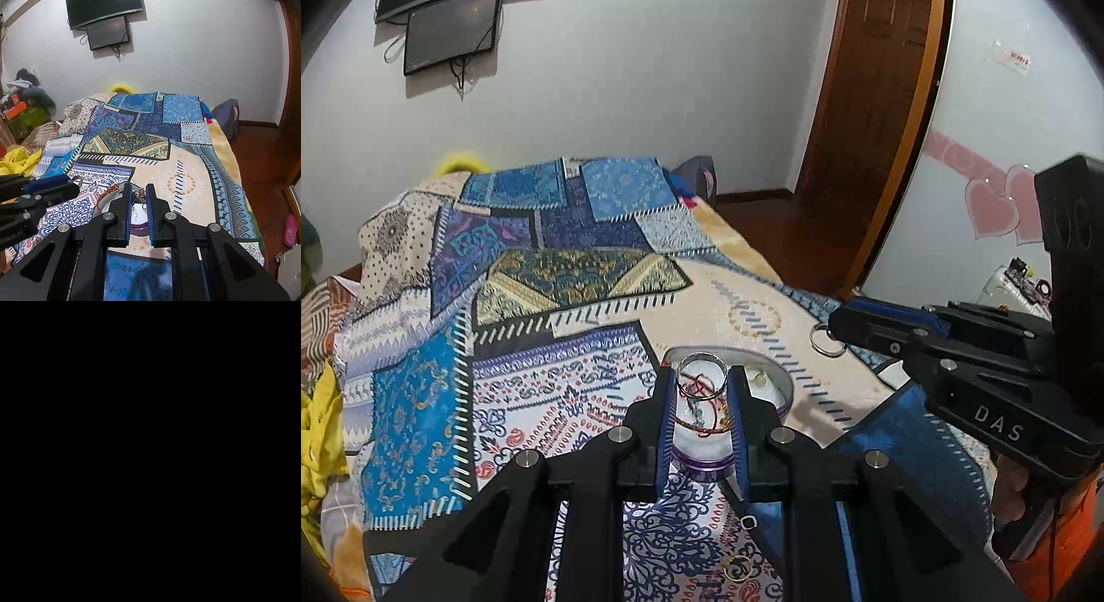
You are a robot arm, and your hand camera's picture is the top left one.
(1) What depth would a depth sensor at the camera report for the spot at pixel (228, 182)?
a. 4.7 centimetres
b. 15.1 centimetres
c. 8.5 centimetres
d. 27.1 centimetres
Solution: d
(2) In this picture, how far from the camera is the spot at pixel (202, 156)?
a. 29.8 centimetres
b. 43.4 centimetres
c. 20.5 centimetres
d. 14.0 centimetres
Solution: b
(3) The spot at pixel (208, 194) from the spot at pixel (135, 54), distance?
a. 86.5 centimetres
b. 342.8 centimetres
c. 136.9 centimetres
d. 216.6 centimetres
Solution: c
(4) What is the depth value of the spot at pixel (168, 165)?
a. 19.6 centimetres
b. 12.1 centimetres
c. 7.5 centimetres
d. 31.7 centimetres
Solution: d
